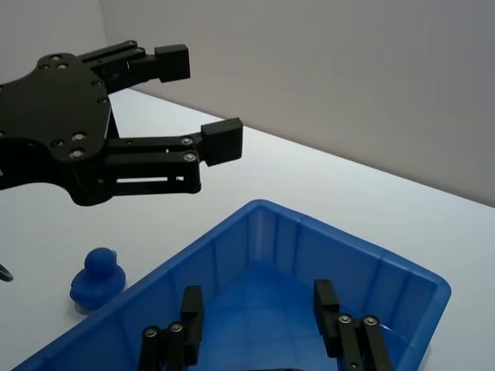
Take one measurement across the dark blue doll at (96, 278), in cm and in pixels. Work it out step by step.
Physical span: about 4.8 cm
Opposite edges: (72, 299), (116, 262)
Apparent span = sqrt((116 - 72)^2 + (299 - 262)^2) = 57 px
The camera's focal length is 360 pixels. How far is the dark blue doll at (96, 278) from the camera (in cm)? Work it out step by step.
Distance = focal length * physical span / apparent span = 360 * 4.8 / 57 = 30.3 cm
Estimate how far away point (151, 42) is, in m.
0.74
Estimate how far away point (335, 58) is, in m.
0.52
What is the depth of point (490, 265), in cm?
37.5
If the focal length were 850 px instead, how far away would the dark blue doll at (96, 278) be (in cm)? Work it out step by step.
Distance = focal length * physical span / apparent span = 850 * 4.8 / 57 = 71.6 cm
